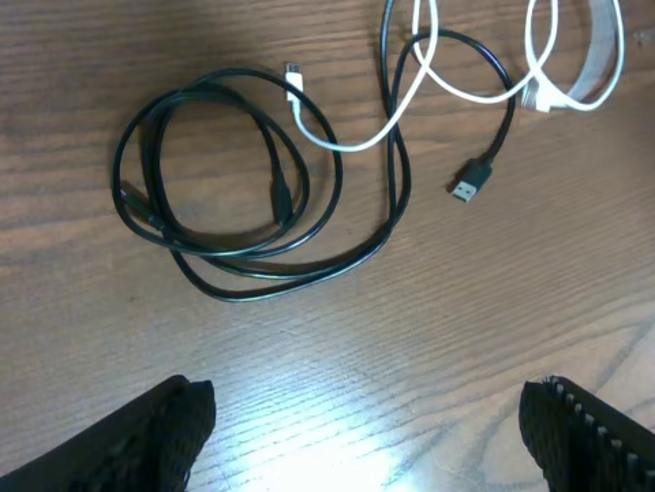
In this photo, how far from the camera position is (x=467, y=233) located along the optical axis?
304mm

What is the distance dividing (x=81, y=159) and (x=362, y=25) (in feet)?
0.633

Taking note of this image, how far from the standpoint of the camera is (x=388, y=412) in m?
0.283

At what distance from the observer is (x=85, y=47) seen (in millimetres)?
262

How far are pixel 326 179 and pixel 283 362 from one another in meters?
0.117

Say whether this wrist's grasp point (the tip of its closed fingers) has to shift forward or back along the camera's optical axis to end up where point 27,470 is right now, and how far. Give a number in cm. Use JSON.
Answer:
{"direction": "back", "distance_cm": 3.2}

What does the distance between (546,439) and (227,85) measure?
255 millimetres

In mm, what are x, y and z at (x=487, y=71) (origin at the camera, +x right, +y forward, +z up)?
(119, 317, 129)

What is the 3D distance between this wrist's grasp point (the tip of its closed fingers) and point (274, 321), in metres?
0.182

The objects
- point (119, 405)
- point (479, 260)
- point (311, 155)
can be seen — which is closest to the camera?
point (119, 405)

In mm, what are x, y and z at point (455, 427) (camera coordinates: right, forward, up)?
(86, 292, -122)

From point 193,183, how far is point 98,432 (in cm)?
21.1

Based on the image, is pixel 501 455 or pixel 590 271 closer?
pixel 501 455

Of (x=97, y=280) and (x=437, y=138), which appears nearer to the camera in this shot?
(x=97, y=280)

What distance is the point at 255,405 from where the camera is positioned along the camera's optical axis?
26.7cm

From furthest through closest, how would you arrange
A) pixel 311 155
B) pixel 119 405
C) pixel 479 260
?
pixel 479 260
pixel 311 155
pixel 119 405

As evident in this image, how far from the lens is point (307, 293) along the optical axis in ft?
0.912

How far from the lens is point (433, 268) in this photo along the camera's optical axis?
297 mm

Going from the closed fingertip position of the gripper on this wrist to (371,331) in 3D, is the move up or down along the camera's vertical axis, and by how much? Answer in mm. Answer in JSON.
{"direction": "down", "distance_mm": 21}

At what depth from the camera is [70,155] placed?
0.840 ft

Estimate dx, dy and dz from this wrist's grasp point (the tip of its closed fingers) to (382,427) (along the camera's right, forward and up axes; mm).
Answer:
(27, 187, -82)

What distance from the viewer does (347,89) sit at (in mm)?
293

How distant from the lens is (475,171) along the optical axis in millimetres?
300

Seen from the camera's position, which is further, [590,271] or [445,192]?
[590,271]

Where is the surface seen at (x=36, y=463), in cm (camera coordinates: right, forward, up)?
(-4.0, 6.5, -3.0)

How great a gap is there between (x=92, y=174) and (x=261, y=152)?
0.093 m

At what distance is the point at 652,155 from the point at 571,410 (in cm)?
36.5
